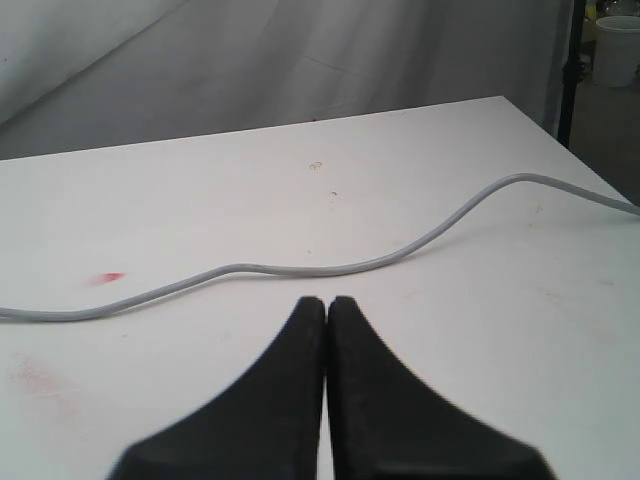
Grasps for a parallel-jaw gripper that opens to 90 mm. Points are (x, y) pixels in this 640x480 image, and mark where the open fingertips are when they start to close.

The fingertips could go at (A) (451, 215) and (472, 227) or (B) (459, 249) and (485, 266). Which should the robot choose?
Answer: A

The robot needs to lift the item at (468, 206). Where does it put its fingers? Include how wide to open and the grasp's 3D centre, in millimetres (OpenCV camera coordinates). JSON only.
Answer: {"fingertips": [[456, 204], [491, 227]], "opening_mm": 46, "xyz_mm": [141, -5, 450]}

